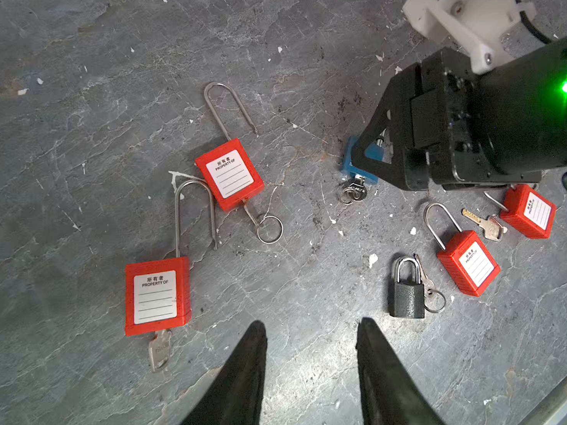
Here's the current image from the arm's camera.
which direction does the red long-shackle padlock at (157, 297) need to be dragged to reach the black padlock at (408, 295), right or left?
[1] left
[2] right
[2]
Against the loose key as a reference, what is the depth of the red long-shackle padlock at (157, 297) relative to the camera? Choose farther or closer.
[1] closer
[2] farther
[1]
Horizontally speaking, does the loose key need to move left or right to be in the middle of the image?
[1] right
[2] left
[2]
